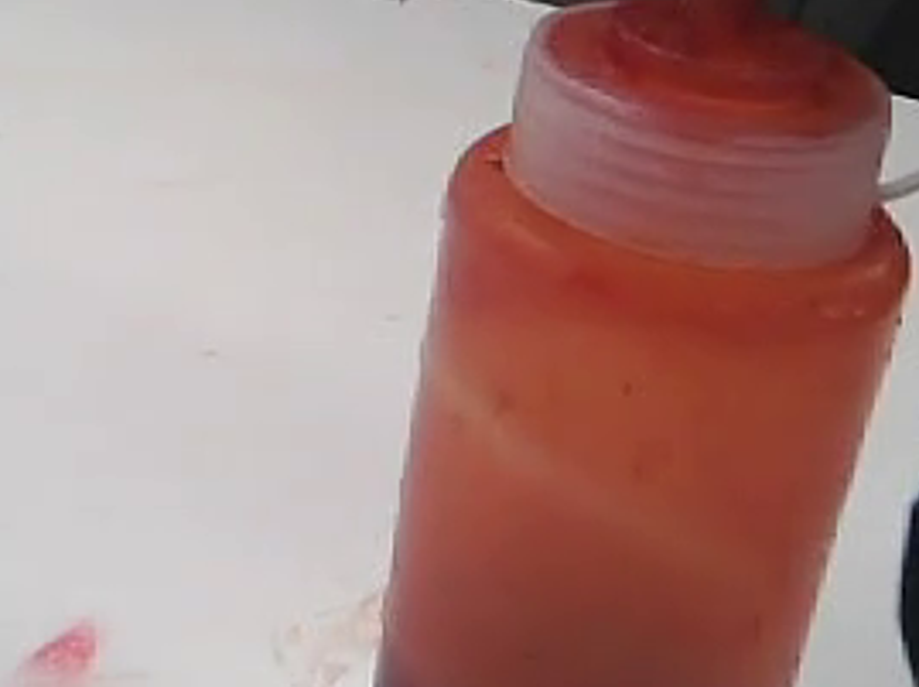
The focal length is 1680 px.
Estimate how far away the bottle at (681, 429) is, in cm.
25.9
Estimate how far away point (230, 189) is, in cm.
58.6
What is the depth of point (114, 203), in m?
0.570
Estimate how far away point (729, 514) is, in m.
0.254
